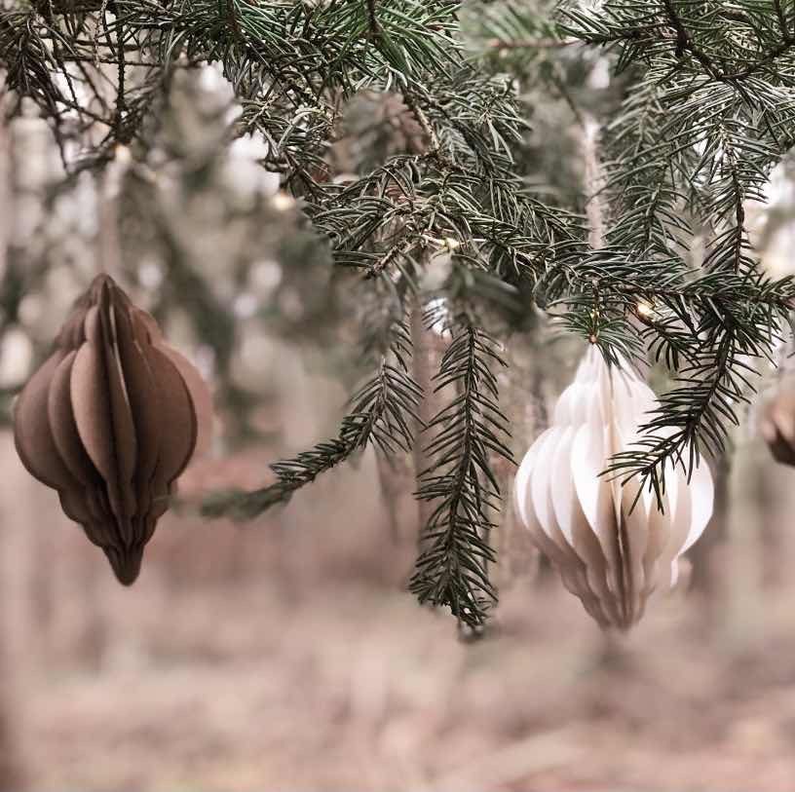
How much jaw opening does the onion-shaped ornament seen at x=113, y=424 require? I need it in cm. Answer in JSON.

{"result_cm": 7.3}

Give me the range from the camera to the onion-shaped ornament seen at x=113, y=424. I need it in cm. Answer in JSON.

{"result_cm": 47.6}

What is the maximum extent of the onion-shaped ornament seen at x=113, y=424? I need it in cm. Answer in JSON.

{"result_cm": 11.5}

